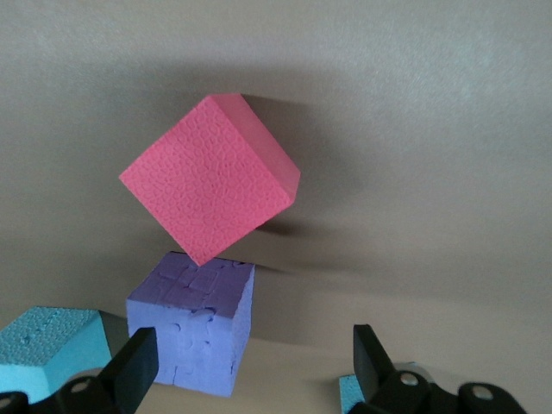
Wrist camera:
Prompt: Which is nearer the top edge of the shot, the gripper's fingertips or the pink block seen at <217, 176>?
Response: The pink block seen at <217, 176>

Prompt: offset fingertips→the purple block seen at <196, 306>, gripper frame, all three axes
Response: Left 0.035 metres; up 0.002 metres; forward 0.023 metres

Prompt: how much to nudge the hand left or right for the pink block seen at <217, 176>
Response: Left 0.017 metres

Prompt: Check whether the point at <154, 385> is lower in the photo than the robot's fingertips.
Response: Yes

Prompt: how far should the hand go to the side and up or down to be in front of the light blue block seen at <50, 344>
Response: Left 0.147 metres; down 0.043 metres

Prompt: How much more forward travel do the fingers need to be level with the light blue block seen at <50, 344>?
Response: ~0.064 metres

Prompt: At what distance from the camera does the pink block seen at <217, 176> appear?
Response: ~0.152 metres

